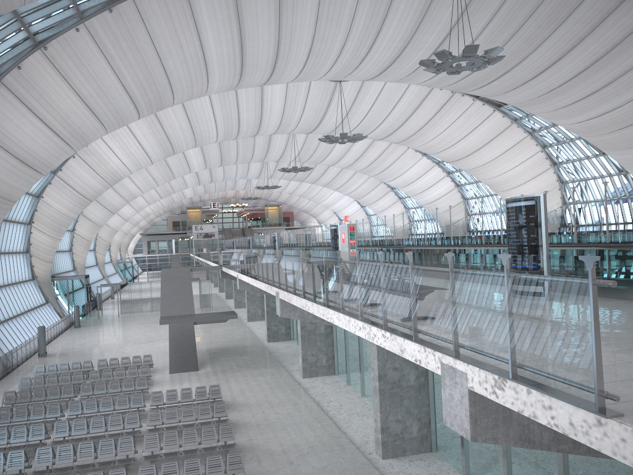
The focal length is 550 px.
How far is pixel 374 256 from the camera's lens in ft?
25.0

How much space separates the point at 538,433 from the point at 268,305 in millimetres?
30087

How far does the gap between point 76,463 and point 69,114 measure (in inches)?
696

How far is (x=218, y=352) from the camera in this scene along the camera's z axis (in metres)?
31.9

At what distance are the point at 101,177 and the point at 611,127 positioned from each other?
3925 centimetres

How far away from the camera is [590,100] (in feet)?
120

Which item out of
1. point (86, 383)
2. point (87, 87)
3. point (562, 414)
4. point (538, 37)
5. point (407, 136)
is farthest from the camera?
point (407, 136)

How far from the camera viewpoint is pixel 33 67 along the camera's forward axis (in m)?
24.2

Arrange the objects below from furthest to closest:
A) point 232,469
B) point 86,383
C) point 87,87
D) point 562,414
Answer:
point 87,87, point 86,383, point 232,469, point 562,414

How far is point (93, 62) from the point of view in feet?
83.8

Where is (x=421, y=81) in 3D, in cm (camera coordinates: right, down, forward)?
(725, -1081, 3796)

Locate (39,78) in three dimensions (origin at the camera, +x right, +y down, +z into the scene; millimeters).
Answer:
(-12522, -7162, 24760)

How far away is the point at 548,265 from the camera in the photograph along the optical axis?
407cm

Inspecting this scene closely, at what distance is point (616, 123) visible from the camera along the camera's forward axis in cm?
3796

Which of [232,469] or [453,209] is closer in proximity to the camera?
[232,469]

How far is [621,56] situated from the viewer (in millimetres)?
32956

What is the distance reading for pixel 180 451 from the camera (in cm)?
1581

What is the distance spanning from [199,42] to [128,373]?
16371 millimetres

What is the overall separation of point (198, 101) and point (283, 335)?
2023cm

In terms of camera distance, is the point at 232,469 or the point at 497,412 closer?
the point at 497,412

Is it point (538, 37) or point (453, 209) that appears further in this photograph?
point (538, 37)

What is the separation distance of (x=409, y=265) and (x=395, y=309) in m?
0.75

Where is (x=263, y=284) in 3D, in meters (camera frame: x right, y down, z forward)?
(-1.69, 1.50, 17.57)
